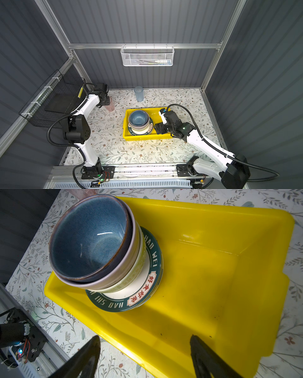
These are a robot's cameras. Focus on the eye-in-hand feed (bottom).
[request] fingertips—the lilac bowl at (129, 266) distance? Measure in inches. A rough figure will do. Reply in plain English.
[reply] The lilac bowl at (129, 266) lies roughly 4 inches from the fingertips.
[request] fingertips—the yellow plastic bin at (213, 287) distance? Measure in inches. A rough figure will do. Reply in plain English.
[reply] The yellow plastic bin at (213, 287) lies roughly 7 inches from the fingertips.
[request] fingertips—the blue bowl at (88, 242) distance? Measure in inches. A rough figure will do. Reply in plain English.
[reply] The blue bowl at (88, 242) lies roughly 9 inches from the fingertips.
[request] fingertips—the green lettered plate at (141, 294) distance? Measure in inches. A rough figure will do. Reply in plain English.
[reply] The green lettered plate at (141, 294) lies roughly 5 inches from the fingertips.
